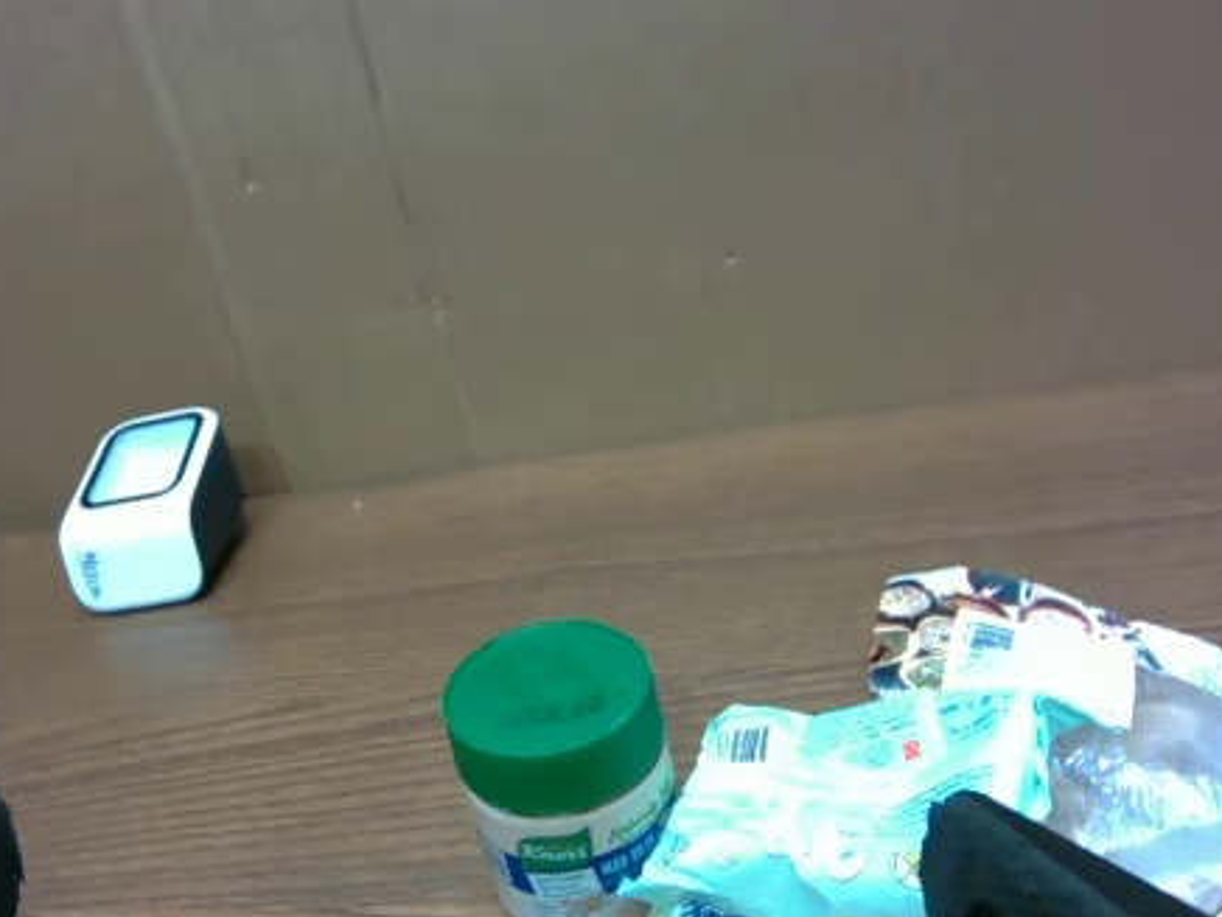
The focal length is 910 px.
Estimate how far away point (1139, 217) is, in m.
0.511
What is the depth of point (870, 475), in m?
0.514
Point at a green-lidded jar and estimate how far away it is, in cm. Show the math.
Location: (550, 702)
Edges: (474, 807), (668, 759)
Size in the image = sqrt((668 - 474)^2 + (807 - 759)^2) = 200 px
Real size ≈ 5.9 cm
Distance from the camera = focal length * real size / size in the image = 910 * 5.9 / 200 = 26.8 cm
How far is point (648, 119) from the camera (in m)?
0.535
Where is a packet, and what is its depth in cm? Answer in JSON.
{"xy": [788, 842], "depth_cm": 24.1}
